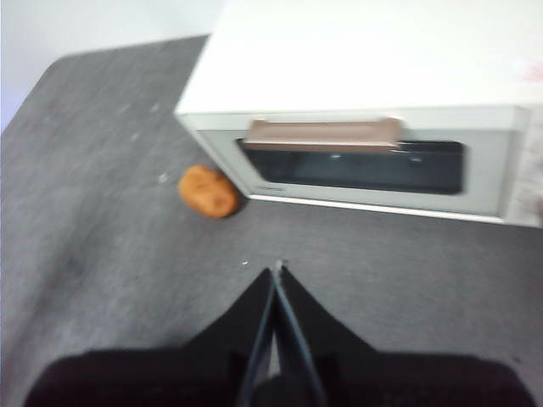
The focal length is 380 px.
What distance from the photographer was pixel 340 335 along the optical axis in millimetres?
86

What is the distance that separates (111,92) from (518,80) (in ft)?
2.501

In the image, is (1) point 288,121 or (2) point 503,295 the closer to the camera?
(1) point 288,121

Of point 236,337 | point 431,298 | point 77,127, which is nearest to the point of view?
point 236,337

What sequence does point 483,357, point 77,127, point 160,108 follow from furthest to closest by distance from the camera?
1. point 77,127
2. point 160,108
3. point 483,357

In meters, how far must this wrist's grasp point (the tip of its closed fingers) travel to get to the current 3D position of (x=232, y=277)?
0.373

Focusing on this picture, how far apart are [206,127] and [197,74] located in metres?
0.057

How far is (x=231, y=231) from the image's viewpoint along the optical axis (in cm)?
53.1

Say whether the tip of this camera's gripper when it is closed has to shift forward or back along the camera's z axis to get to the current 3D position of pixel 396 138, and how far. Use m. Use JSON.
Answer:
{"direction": "forward", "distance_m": 0.159}

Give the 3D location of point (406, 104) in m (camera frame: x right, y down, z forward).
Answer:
(0.096, -0.073, 0.286)

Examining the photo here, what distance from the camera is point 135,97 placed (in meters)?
0.768

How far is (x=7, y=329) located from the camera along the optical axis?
0.580 m

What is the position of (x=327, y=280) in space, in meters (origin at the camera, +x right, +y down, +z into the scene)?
(0.057, 0.092, 0.450)

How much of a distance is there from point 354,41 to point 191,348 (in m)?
0.321

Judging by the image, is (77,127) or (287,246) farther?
(77,127)

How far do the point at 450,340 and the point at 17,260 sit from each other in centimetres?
66.6

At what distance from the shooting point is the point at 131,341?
0.498m

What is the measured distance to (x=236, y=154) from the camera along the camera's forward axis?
0.426 meters

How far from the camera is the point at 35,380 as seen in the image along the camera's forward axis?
51.7 centimetres

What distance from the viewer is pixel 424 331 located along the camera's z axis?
390 millimetres

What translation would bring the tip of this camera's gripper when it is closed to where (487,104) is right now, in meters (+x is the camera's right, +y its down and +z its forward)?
(0.144, -0.093, 0.130)

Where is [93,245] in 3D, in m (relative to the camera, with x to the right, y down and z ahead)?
(-0.290, 0.068, 0.605)

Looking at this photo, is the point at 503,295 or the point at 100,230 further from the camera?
the point at 100,230

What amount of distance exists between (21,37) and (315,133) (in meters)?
0.961

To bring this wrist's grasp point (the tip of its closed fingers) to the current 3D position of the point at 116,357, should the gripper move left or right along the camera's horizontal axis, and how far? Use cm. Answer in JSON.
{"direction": "left", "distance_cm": 2.4}

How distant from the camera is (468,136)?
0.298 m

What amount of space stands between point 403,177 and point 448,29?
13.5 centimetres
